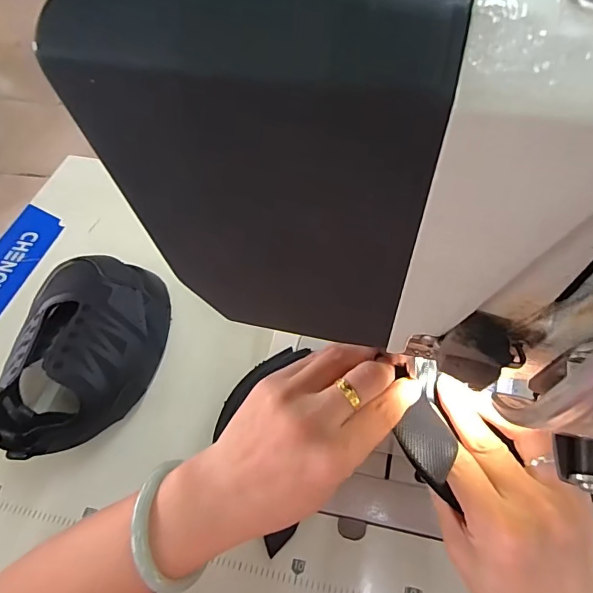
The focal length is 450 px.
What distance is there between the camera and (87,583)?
0.257m

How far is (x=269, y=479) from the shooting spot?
221mm

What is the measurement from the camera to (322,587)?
0.383 meters

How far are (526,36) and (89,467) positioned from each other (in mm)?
487

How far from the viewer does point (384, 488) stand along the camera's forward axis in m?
0.412

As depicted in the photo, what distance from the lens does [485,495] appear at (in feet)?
0.717

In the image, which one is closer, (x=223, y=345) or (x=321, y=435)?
(x=321, y=435)

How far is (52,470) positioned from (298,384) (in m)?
0.331

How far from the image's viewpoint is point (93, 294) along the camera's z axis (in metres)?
0.485

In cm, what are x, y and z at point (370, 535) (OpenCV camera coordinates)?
(6.7, 21.5, 39.9)

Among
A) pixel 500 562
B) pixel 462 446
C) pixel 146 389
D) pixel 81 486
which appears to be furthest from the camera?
pixel 146 389

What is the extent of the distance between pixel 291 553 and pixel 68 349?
0.276 meters

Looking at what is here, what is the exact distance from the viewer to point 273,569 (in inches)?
15.22

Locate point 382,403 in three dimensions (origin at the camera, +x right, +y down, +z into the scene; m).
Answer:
(0.046, 0.057, 0.238)

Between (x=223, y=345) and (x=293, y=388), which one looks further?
(x=223, y=345)

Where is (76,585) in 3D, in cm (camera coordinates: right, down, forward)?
(-12.2, 16.2, 25.7)

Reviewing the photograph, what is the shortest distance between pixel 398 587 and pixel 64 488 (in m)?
0.315

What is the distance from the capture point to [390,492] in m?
0.409

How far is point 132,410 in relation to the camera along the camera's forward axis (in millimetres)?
475

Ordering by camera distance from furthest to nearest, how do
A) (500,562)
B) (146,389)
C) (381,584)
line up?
(146,389) > (381,584) > (500,562)

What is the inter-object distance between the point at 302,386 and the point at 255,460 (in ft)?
0.141

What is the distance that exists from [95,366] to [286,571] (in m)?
0.252
